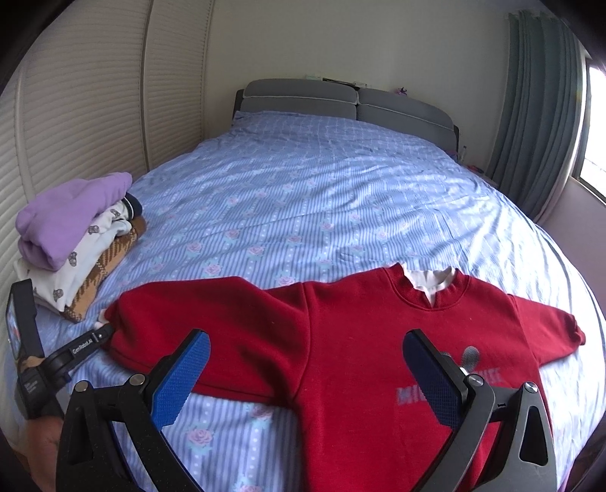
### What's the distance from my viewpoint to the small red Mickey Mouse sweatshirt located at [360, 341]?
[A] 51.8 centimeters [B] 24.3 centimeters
[B] 24.3 centimeters

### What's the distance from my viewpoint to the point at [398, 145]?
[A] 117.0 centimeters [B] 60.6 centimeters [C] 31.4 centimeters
[A] 117.0 centimeters

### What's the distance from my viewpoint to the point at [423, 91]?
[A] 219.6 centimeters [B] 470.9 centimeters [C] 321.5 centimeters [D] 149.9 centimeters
[D] 149.9 centimeters

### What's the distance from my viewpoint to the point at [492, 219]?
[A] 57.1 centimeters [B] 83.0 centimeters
[A] 57.1 centimeters

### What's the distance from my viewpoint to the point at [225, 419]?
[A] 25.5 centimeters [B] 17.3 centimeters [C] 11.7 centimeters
[B] 17.3 centimeters

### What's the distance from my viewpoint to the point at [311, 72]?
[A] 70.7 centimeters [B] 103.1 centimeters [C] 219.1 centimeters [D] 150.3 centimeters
[D] 150.3 centimeters

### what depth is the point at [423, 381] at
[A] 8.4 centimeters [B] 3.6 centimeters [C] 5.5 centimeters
[A] 8.4 centimeters

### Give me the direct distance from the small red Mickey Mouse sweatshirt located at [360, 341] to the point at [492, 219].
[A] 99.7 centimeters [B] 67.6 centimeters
[B] 67.6 centimeters

